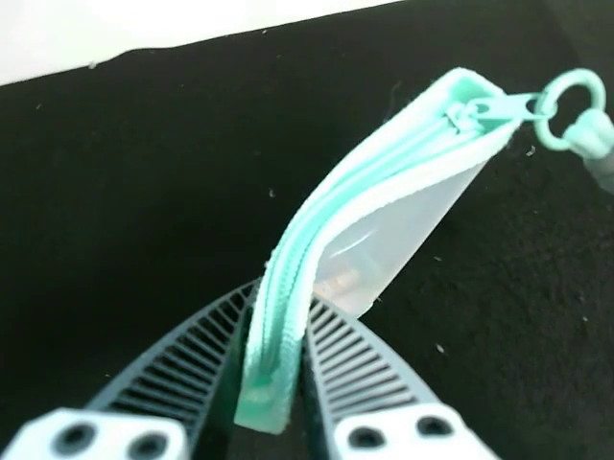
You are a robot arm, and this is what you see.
point x=373, y=351 z distance from camera: 10.0 centimetres.
sensor-to-point x=258, y=78 distance: 44.2 centimetres.
farthest of point x=566, y=66 and point x=165, y=357: Point x=566, y=66.
point x=597, y=324 z distance from camera: 29.7 centimetres.
Euclidean point x=597, y=324–point x=566, y=66: 23.5 centimetres.
point x=580, y=338 distance from lens: 29.5 centimetres.
point x=211, y=277 depth from viewpoint: 34.5 centimetres.
